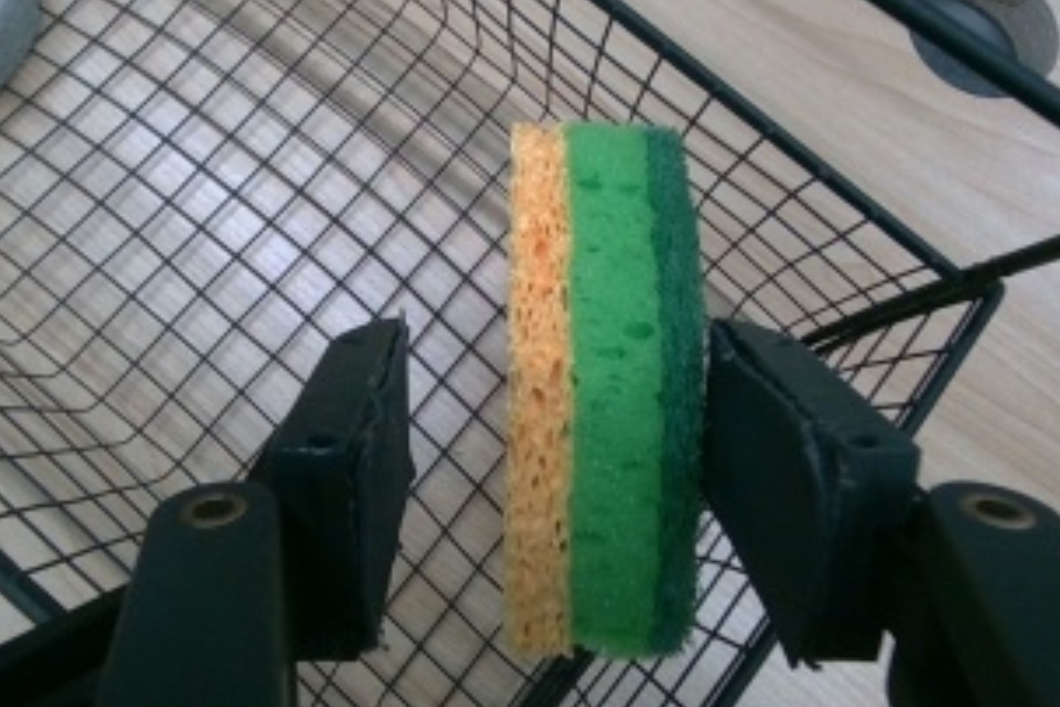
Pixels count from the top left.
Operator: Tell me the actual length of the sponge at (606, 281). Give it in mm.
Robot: Approx. 80 mm.
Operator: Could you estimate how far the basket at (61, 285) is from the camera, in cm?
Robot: Approx. 20.3 cm.
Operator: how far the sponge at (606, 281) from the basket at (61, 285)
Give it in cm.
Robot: Approx. 16.1 cm.
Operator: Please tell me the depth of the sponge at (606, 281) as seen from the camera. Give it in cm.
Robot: Approx. 11.1 cm.
